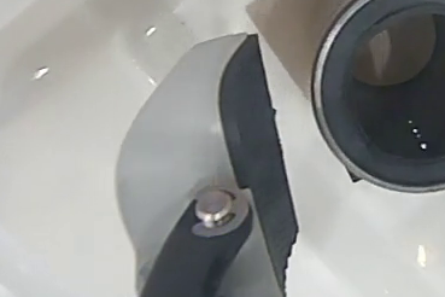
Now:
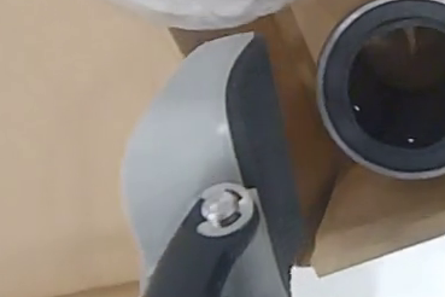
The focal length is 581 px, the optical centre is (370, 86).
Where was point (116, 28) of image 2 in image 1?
out of view
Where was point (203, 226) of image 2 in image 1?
on the gripper
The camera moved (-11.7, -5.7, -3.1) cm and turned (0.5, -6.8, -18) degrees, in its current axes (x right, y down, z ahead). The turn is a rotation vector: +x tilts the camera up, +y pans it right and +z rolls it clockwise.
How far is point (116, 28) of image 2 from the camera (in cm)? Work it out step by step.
Match in image 1: out of view, so can't triangulate
Depth by eye ≈ 16.2 cm
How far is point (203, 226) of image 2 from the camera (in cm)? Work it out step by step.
Match in image 1: it moves with the camera, so can't triangulate
Depth by eye ≈ 9.1 cm
